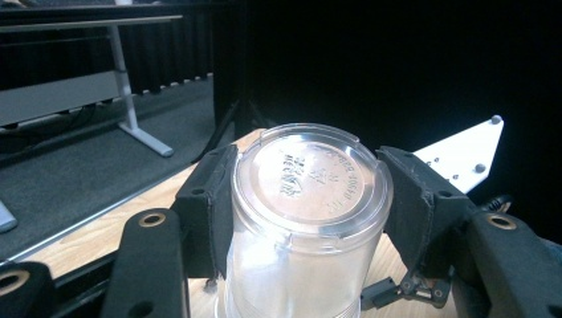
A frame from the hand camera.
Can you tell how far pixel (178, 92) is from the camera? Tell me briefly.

In camera coordinates, pixel (178, 92) has a depth of 238.4 centimetres.

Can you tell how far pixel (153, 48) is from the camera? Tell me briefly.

In camera coordinates, pixel (153, 48) has a depth of 218.6 centimetres.

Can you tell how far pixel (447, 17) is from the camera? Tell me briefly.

In camera coordinates, pixel (447, 17) has a depth of 90.8 centimetres.

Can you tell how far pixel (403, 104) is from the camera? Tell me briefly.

In camera coordinates, pixel (403, 104) has a depth of 108.9 centimetres.

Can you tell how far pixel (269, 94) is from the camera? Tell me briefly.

In camera coordinates, pixel (269, 94) has a depth of 154.4 centimetres.

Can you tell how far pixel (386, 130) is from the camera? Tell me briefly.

In camera coordinates, pixel (386, 130) has a depth of 117.0 centimetres.

